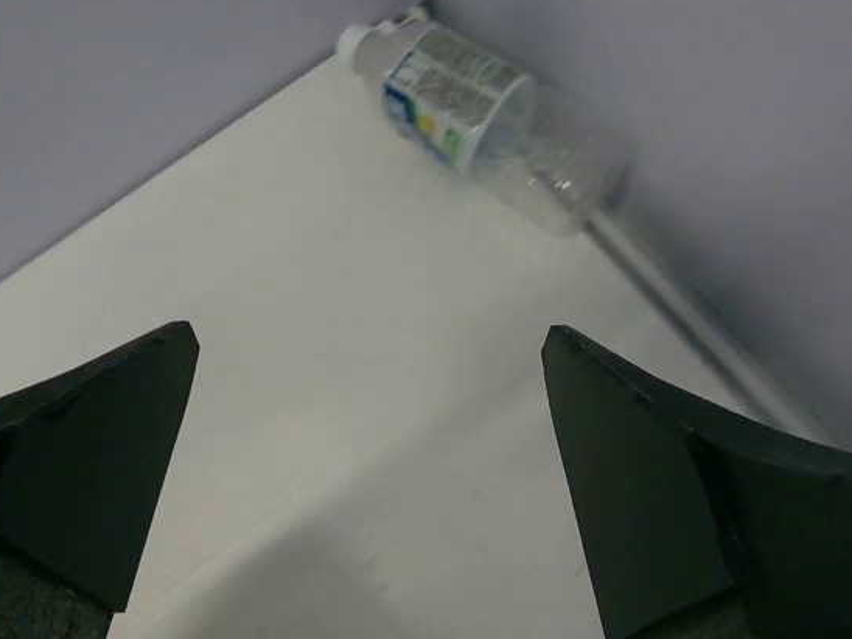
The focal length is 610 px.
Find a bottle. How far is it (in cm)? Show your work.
Location: (537, 148)
Opposite edges: (352, 25), (606, 196)
Span in pixels = sqrt((606 - 352)^2 + (196 - 25)^2) = 306 px
Actual span ≈ 19.8 cm
Distance = focal length * actual span / span in pixels = 610 * 19.8 / 306 = 39.5 cm
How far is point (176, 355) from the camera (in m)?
0.140
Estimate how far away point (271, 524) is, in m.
0.352
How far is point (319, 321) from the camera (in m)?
0.389
